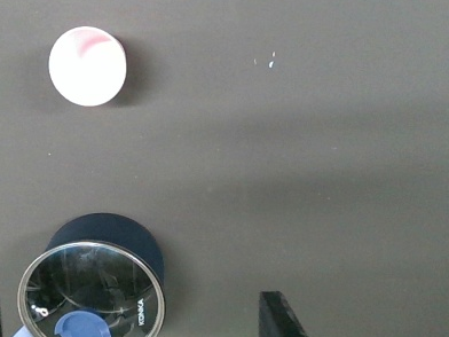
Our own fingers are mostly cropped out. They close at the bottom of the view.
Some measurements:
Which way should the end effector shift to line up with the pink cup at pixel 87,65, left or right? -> Left.
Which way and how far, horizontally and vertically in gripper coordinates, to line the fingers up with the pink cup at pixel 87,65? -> Left 6.2 centimetres, then up 12.5 centimetres.
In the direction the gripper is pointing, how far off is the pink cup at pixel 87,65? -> 29.1 centimetres.
